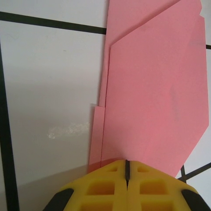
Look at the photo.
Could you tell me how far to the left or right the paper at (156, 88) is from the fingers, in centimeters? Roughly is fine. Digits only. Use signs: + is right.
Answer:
2
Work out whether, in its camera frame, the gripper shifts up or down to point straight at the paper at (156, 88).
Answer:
up
